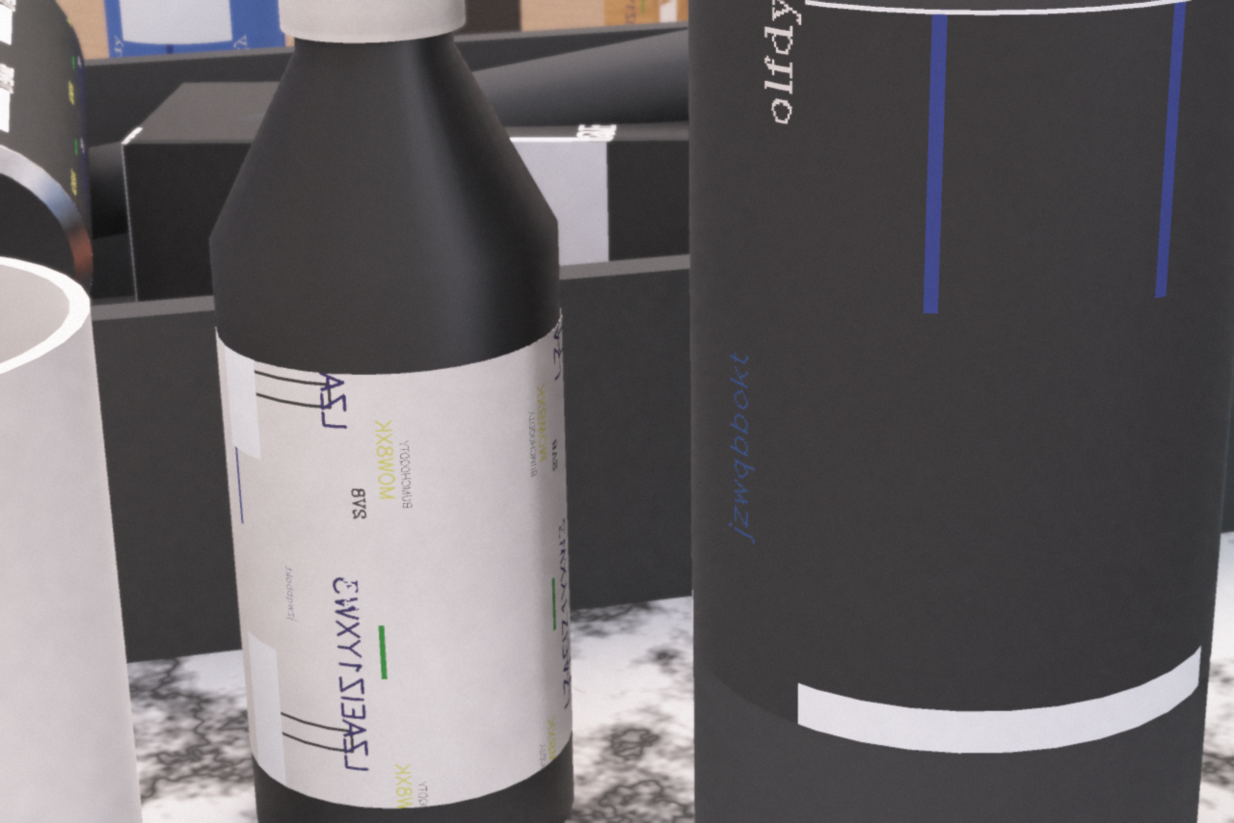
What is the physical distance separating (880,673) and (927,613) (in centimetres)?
1.3

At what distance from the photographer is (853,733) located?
0.361 meters

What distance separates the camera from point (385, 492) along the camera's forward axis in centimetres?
37.3

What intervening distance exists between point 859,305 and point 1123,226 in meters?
0.039

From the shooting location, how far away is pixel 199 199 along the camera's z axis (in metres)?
0.607

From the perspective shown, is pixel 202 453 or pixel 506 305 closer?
pixel 506 305

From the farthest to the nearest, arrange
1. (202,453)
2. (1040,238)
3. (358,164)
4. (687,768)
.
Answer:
(202,453) → (687,768) → (358,164) → (1040,238)

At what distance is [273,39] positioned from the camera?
0.733 m

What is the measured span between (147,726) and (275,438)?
0.104 meters

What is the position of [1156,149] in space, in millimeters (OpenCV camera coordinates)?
(77, -37, 329)

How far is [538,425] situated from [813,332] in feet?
0.201

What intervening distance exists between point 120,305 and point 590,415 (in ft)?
0.326

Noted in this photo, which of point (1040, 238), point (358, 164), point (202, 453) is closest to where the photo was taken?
point (1040, 238)

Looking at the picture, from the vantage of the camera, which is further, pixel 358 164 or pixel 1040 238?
pixel 358 164

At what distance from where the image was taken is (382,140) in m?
0.363

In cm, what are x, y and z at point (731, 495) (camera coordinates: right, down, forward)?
(1.8, 1.3, 36.6)

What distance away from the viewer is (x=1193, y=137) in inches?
13.10

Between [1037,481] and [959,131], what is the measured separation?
0.055m

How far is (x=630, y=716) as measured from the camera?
1.491 feet

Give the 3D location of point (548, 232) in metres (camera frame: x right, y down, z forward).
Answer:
(-0.011, -0.029, 0.381)

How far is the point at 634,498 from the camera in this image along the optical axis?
1.623 ft

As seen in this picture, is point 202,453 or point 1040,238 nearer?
point 1040,238

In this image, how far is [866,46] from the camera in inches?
12.72
